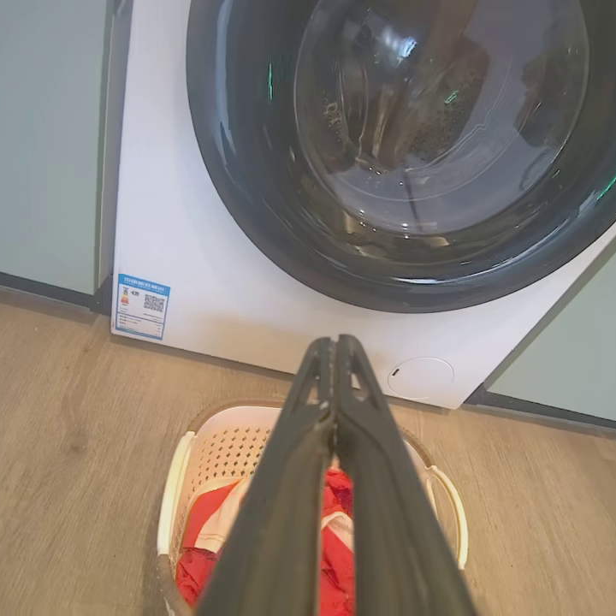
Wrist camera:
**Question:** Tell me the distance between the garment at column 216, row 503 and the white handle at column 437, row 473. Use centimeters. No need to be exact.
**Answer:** 26 cm

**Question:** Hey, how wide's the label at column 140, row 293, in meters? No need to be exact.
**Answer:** 0.07 m

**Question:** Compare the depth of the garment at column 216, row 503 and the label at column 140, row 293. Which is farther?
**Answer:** The label

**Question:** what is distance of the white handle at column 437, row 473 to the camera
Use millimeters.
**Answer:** 489 mm

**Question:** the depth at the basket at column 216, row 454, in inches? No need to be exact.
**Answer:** 20 in

